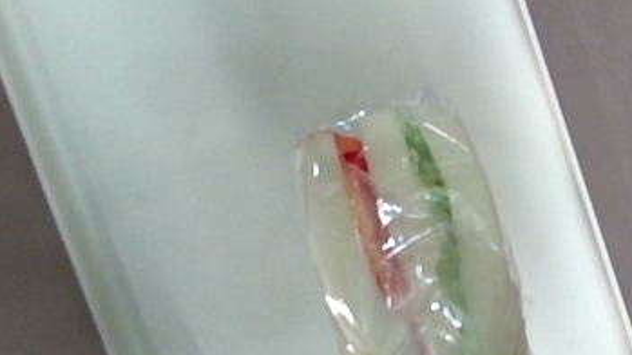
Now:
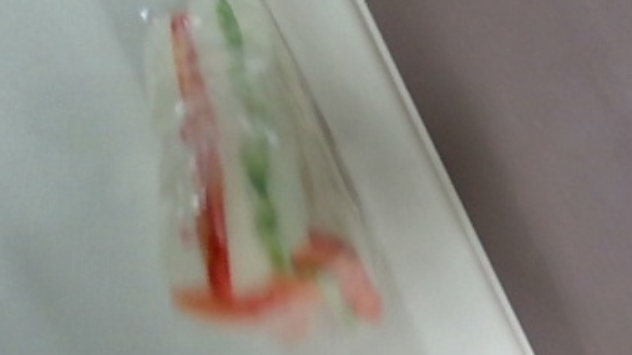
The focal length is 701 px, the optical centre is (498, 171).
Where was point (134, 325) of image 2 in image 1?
[284, 210]
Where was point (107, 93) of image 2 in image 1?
[287, 14]
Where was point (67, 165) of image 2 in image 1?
[247, 70]
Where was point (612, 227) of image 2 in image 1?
out of view
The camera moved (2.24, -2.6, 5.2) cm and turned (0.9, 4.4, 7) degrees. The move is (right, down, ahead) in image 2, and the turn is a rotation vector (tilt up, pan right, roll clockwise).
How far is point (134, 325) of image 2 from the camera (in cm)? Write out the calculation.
Same point in image 1: (284, 210)
Lens distortion: small
Corrected for the turn = (284, 210) rotated by (-0.9, -4.4, -7) degrees = (231, 252)
Disparity in x = 231 - 134 = 97 px
Pixels from centre = 231 - 498 = -267 px
Depth = (focal length * move right - pixels from centre * move ahead) / disparity = (701 * 2.24 - (-267) * 5.2) / 97 = (1570.24 - (-1388.4)) / 97 = 2958.64 / 97 = 30.5 cm
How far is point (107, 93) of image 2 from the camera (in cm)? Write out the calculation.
Same point in image 1: (287, 14)
Lens distortion: small
Corrected for the turn = (287, 14) rotated by (-0.9, -4.4, -7) degrees = (210, 52)
Disparity in x = 210 - 107 = 103 px
Pixels from centre = 210 - 498 = -288 px
Depth = (focal length * move right - pixels from centre * move ahead) / disparity = (701 * 2.24 - (-288) * 5.2) / 103 = (1570.24 - (-1497.6)) / 103 = 3067.84 / 103 = 29.8 cm
